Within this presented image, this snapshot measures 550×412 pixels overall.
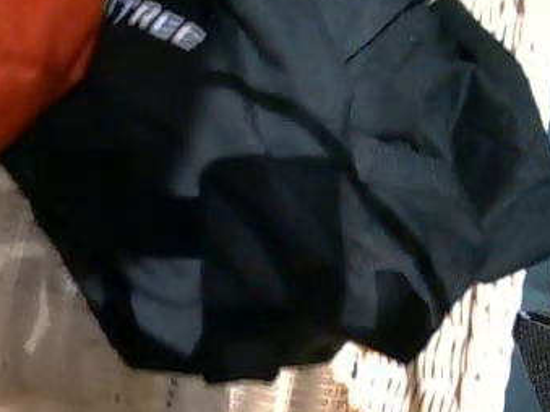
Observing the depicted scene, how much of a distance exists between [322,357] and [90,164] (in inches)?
4.99

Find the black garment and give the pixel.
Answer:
(322,177)

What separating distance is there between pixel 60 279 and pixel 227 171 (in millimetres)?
87

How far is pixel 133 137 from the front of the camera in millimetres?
236

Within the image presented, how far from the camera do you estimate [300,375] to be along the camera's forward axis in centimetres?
28.6

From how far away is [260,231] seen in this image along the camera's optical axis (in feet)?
0.780

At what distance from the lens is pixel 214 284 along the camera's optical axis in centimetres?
24.3

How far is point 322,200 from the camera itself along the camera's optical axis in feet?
0.786

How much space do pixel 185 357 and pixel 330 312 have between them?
6.3cm

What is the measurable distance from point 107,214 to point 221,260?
4.8 centimetres

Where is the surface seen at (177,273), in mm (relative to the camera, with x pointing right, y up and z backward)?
(-38, -26, -245)

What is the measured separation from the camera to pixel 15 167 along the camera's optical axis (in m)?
0.245

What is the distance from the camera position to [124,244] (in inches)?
9.70

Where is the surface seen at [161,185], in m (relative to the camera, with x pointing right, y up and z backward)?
(-0.043, 0.008, -0.238)

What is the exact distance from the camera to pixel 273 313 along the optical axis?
0.804 ft
